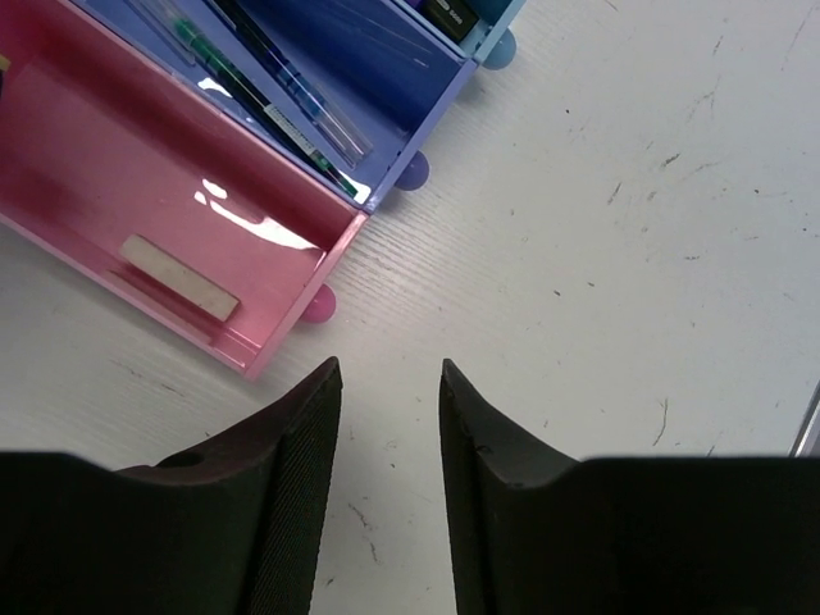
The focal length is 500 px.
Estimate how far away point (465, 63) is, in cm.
19.3
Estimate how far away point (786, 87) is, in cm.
31.6
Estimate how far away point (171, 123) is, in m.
0.23
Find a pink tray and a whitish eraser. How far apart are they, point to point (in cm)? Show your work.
Pink tray: pixel (115, 154), depth ≈ 23.3 cm
Whitish eraser: pixel (137, 250), depth ≈ 21.7 cm
Gap in the image plane ≈ 5.1 cm
Depth gap = 23.3 - 21.7 = 1.6 cm
Straight-line distance = sqrt(gap in the image plane^2 + depth gap^2) = sqrt(5.1^2 + 1.6^2) = 5.3 cm
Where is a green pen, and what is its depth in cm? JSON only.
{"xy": [272, 118], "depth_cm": 23.8}
